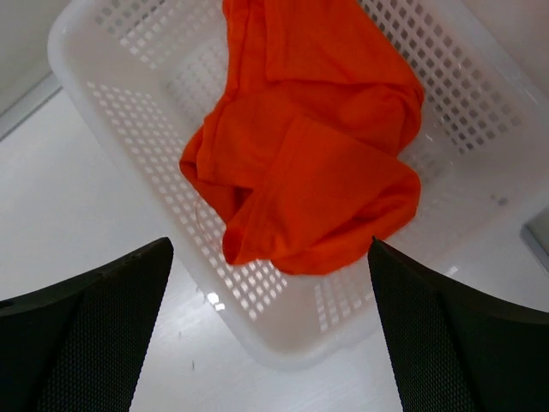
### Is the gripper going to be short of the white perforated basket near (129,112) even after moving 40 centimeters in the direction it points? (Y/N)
N

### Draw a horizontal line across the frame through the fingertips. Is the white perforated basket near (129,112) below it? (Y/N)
N

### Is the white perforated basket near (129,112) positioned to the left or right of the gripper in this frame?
Left

